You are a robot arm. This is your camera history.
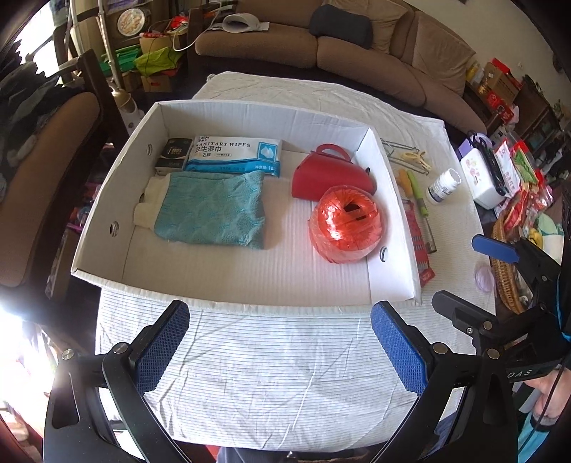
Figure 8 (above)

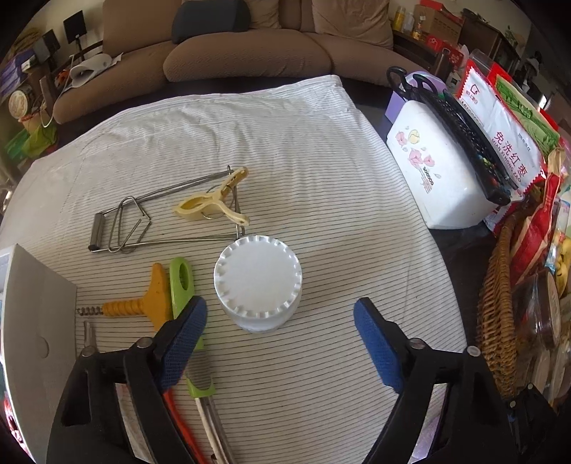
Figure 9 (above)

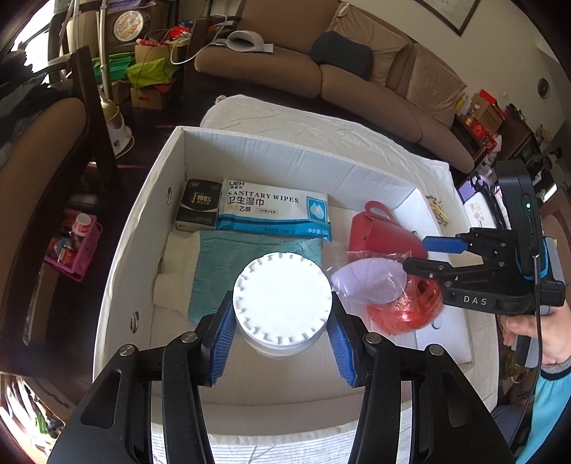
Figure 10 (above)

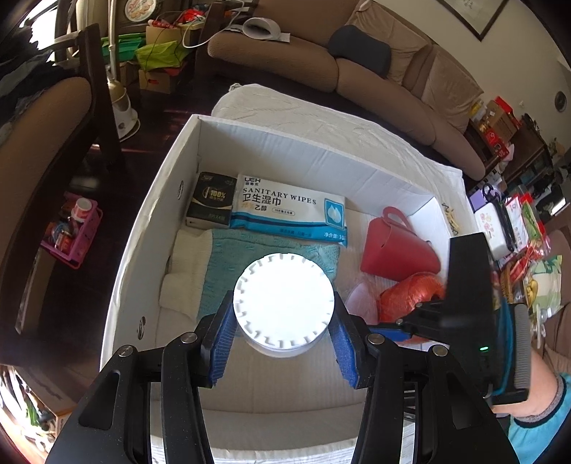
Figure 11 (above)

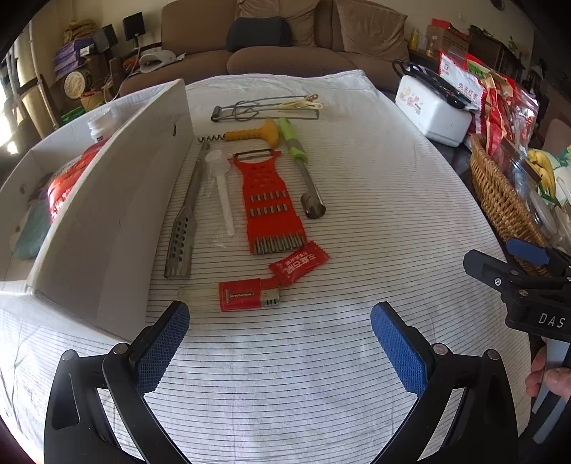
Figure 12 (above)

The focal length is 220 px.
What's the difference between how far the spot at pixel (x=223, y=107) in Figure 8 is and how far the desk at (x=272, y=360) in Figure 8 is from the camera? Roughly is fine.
0.05 m
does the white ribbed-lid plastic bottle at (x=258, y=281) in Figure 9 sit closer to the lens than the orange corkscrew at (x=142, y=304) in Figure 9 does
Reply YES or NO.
YES
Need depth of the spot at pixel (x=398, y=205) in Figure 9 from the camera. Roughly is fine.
0.25 m
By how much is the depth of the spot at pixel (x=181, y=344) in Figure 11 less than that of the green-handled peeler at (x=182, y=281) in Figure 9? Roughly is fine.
0.11 m
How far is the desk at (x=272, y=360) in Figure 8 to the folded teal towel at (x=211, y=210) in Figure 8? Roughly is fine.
0.23 m
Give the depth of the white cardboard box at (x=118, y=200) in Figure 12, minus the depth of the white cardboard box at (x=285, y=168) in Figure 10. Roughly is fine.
-0.18 m
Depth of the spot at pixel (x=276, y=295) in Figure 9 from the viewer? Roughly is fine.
0.10 m
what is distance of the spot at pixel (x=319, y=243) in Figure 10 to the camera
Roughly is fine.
0.28 m
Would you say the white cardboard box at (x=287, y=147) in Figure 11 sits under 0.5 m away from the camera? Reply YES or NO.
YES
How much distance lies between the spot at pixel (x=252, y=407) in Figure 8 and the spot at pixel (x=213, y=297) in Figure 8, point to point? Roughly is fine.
0.16 m
